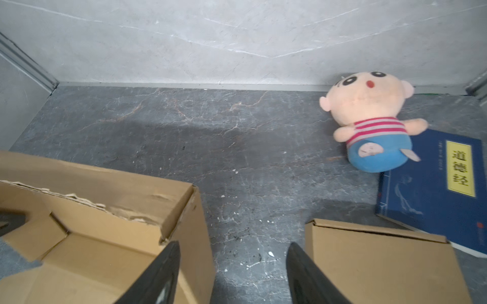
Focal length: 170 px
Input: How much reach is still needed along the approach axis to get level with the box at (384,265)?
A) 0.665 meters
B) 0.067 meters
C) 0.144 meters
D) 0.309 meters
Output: B
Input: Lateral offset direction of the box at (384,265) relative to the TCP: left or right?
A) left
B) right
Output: B
